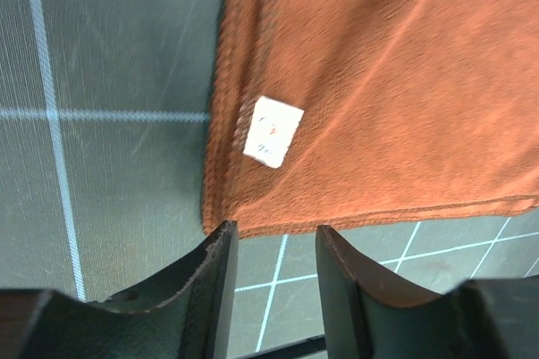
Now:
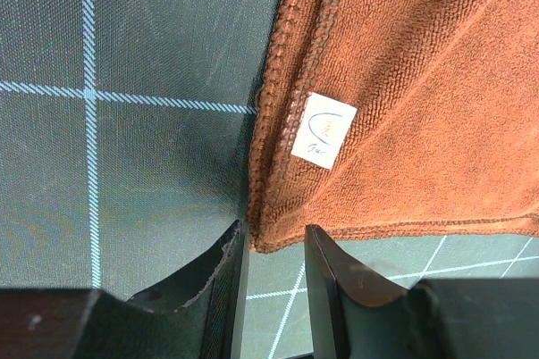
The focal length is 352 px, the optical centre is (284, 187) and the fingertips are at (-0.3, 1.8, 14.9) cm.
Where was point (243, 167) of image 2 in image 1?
[200, 167]
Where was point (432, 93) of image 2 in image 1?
[382, 89]
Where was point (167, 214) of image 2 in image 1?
[139, 218]
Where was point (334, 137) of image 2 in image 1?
[281, 138]
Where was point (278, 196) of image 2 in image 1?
[234, 190]
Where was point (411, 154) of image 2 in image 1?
[370, 147]
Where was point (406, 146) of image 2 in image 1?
[364, 140]
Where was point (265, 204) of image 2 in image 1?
[224, 197]
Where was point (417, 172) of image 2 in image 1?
[380, 164]
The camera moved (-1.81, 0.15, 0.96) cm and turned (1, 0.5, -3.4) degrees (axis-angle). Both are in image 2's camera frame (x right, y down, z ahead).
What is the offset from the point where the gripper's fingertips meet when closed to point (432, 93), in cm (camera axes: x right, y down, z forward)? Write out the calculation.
Same point in image 1: (382, 89)
Lens distortion: small
Without the rotation = (382, 89) rotated by (-1, -0.5, 3.4) degrees = (384, 102)
Disparity in x = 384 - 432 = -48 px
Pixels from centre = 384 - 284 = 100 px
Depth = (focal length × move right - pixels from centre × move ahead) / disparity = (352 × (-1.81) - 100 × 0.96) / (-48) = (-637.12 - 96) / (-48) = -733.12 / (-48) = 15.3 cm
Right of the camera = (x - centre x) × depth / focal length = (432 - 284) × 15.3 / 352 = 6.4 cm
Down from the camera = (y - centre y) × depth / focal length = (93 - 187) × 15.3 / 352 = -4.1 cm
Offset = (right, down, depth) - fingertips = (6.4, -4.1, 15.3) - (-0.3, 1.8, 14.9) = (6.7, -5.9, 0.4) cm
Between the fingers? no
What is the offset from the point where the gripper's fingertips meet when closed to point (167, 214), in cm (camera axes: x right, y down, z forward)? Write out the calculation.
Same point in image 1: (139, 218)
Lens distortion: small
Without the rotation = (139, 218) rotated by (-1, -0.5, 3.4) degrees = (133, 216)
Disparity in x = 133 - 167 = -34 px
Pixels from centre = 133 - 284 = -151 px
Depth = (focal length × move right - pixels from centre × move ahead) / disparity = (352 × (-1.81) - (-151) × 0.96) / (-34) = (-637.12 - (-144.96)) / (-34) = -492.16 / (-34) = 14.5 cm
Right of the camera = (x - centre x) × depth / focal length = (167 - 284) × 14.5 / 352 = -4.8 cm
Down from the camera = (y - centre y) × depth / focal length = (214 - 187) × 14.5 / 352 = 1.1 cm
Offset = (right, down, depth) - fingertips = (-4.8, 1.1, 14.5) - (-0.3, 1.8, 14.9) = (-4.5, -0.7, -0.4) cm
Between the fingers? maybe
